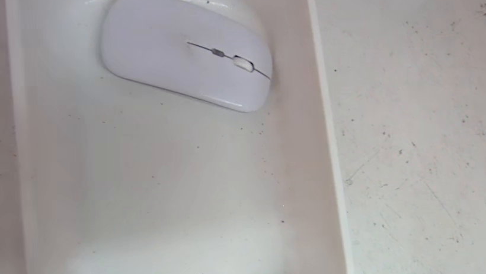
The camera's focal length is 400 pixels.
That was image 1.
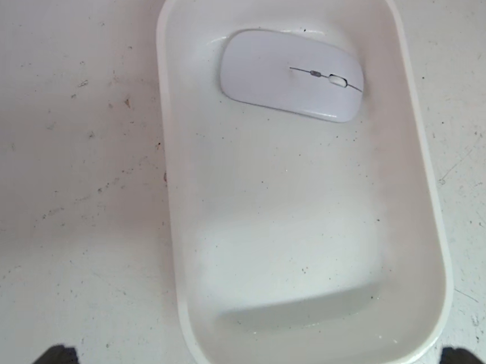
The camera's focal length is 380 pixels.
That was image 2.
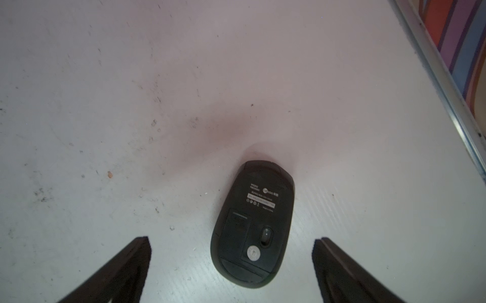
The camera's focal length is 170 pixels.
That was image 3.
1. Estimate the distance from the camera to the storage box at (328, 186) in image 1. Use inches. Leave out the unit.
9.2
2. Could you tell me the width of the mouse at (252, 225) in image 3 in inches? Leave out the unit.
2.3
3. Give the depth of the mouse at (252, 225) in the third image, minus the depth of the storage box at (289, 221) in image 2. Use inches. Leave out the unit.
-5.7
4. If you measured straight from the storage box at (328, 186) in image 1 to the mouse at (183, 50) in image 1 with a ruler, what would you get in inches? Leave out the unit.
4.7
